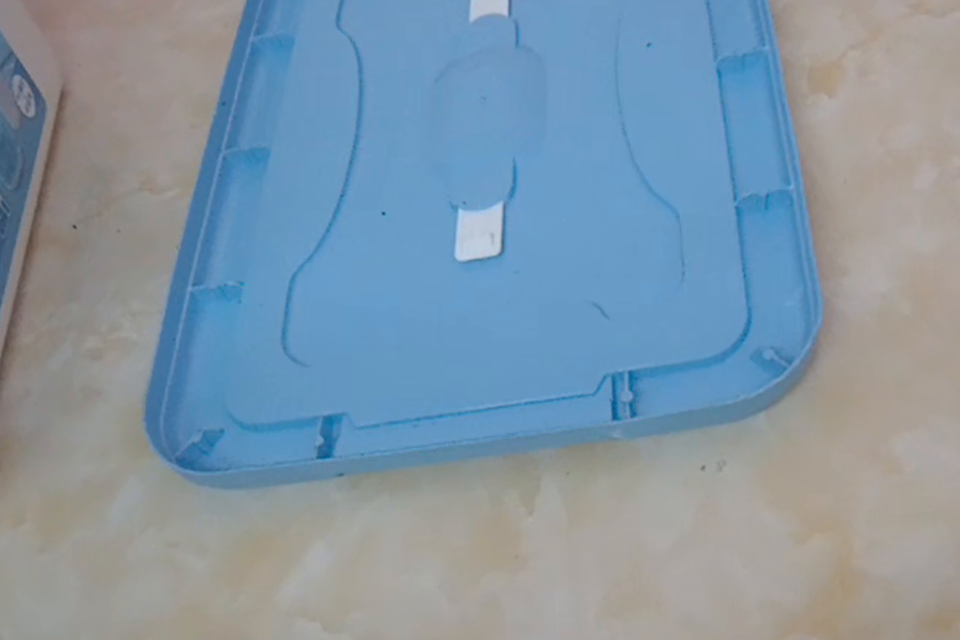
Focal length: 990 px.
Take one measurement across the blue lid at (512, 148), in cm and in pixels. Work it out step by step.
Actual size ≈ 25.2 cm
Opposite edges: (194, 195), (785, 108)
Apparent size = √((785 − 194)² + (195 − 108)²) = 597 px
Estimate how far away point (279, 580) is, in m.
0.33
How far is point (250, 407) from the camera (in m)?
0.36
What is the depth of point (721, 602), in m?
0.29
